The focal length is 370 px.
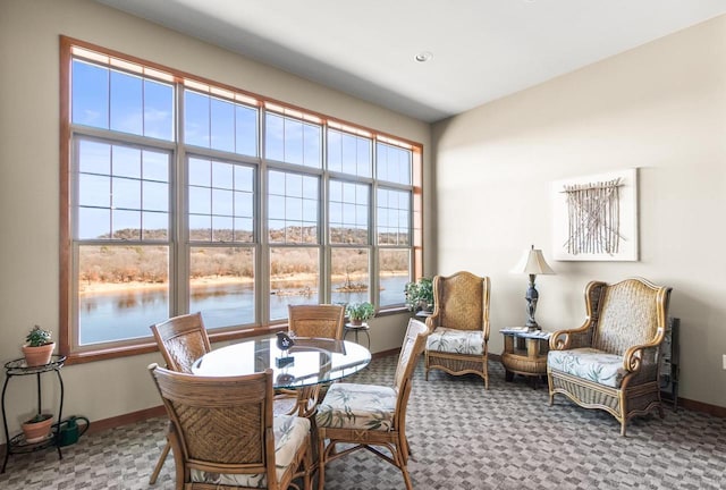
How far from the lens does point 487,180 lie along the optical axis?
16.6 ft

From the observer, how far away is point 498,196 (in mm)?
4922

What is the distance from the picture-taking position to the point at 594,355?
10.8 ft

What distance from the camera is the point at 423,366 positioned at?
4.63 m

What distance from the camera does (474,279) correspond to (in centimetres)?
461

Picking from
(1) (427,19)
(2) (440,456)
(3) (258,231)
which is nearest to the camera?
(2) (440,456)

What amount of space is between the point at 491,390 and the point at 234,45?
4.32 m

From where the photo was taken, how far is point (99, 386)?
2992 mm

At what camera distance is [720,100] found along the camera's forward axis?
324 centimetres

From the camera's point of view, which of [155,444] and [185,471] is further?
[155,444]

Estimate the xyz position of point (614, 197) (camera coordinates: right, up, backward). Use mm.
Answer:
(2584, 484, -3840)

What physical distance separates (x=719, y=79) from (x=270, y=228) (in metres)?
4.40

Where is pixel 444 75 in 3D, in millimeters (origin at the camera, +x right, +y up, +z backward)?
(926, 1936, -4262)

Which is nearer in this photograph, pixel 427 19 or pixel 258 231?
pixel 427 19

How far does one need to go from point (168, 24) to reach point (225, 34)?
1.56 feet

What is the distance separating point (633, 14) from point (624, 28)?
0.22 m

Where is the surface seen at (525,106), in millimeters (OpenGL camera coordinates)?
(2023, 1727, -4641)

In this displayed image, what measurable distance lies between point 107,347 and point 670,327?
492 cm

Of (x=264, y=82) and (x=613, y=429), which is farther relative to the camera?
(x=264, y=82)

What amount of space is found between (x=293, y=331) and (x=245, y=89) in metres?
2.53

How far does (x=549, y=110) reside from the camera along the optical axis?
4414 mm

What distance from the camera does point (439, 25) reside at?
3.32m

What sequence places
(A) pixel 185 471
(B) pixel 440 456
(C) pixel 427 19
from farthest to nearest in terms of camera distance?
1. (C) pixel 427 19
2. (B) pixel 440 456
3. (A) pixel 185 471
